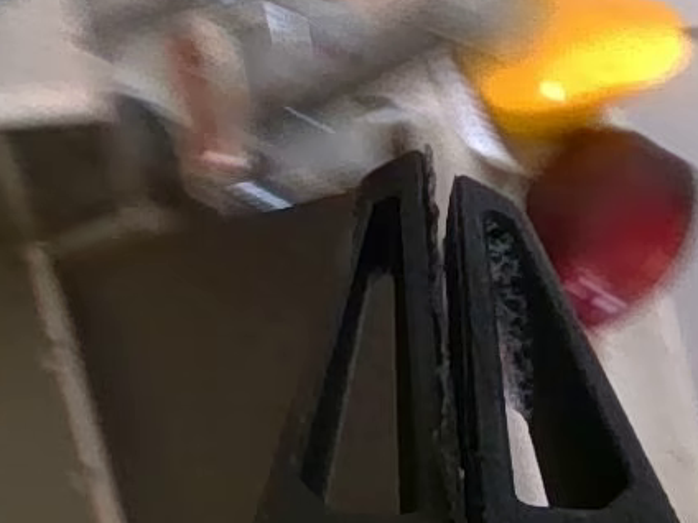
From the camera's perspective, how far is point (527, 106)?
19.10 inches

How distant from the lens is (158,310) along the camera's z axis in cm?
51.9

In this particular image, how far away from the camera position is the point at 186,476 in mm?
523

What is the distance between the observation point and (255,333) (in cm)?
49.1

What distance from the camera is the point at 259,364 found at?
19.36 inches

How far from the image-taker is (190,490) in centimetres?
52.5

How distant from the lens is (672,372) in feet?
1.82

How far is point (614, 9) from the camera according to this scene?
487 mm

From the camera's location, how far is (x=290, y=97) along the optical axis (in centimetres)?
22.2
